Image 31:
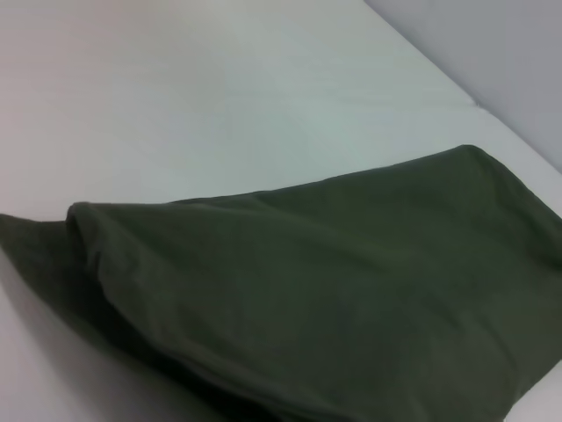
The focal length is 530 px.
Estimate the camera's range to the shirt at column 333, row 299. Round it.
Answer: about 0.36 meters
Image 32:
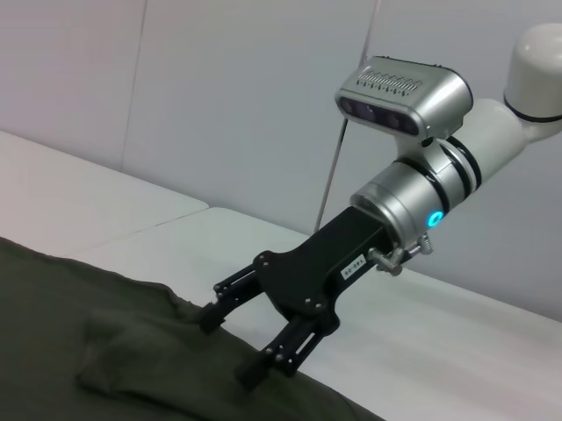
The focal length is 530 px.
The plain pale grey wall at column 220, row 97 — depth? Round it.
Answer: about 0.89 meters
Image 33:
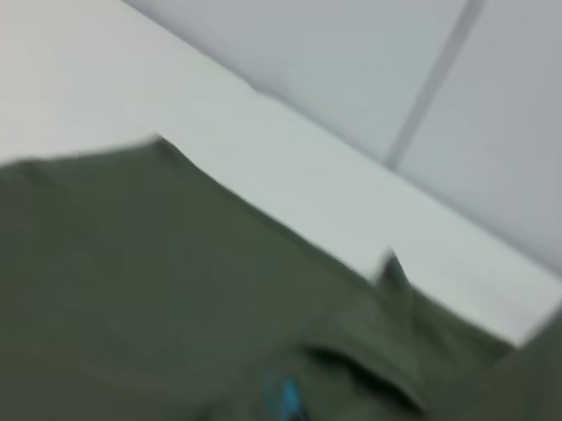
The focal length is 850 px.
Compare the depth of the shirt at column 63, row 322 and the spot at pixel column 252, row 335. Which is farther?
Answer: the spot at pixel column 252, row 335
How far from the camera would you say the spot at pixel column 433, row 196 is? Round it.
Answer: about 0.98 meters
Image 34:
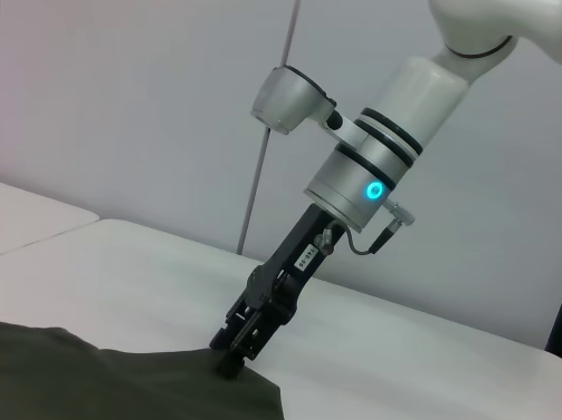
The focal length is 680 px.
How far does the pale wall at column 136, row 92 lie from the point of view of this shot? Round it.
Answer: about 0.87 meters
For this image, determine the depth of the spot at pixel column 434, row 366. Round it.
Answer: about 0.67 meters
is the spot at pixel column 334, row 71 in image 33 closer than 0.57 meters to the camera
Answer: no
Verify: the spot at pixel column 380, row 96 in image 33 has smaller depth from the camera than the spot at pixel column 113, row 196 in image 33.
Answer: no
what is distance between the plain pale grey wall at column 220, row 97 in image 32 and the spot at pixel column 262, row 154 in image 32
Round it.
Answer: about 0.12 meters
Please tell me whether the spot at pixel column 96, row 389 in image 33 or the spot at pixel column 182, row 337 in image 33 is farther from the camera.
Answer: the spot at pixel column 182, row 337 in image 33
